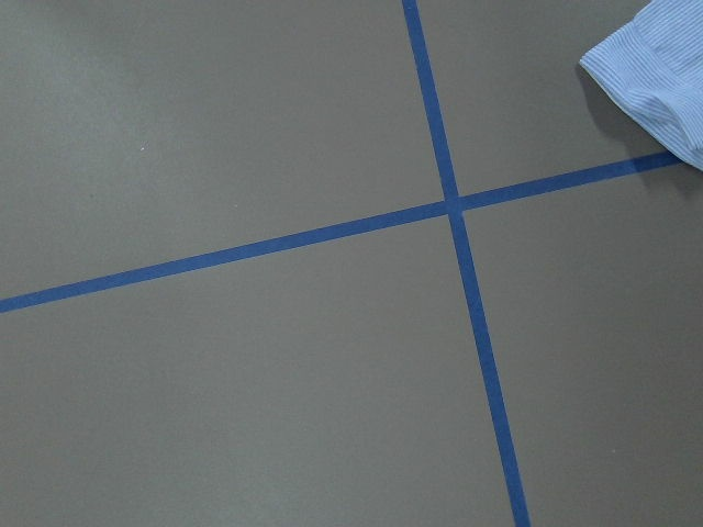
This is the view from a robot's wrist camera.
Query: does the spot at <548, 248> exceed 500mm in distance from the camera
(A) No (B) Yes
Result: (A) No
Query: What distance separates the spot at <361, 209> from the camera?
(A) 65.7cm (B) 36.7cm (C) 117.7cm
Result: (B) 36.7cm
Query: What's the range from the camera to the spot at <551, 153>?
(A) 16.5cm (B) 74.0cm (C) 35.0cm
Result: (C) 35.0cm
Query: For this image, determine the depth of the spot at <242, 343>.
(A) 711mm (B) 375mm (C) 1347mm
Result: (B) 375mm
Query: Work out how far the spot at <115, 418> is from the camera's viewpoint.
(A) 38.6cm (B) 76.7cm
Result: (A) 38.6cm
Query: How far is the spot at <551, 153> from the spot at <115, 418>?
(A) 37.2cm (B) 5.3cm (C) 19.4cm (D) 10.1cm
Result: (A) 37.2cm
